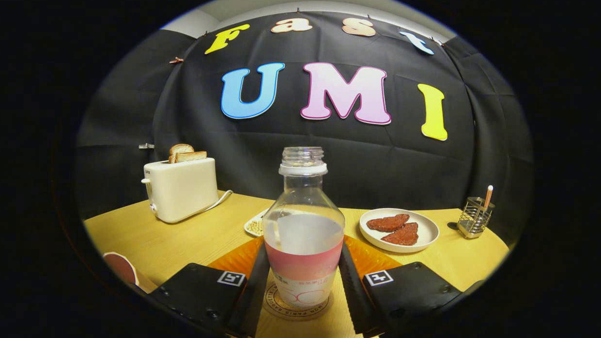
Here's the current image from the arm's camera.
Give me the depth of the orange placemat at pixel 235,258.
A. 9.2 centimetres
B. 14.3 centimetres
A

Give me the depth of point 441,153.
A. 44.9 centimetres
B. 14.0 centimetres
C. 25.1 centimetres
A

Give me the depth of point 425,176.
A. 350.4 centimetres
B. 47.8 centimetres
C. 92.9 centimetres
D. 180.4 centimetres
B

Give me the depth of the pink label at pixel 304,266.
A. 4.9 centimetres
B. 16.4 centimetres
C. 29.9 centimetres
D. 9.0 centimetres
D

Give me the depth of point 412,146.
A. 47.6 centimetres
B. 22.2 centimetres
A

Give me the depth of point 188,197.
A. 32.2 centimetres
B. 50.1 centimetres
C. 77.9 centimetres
A

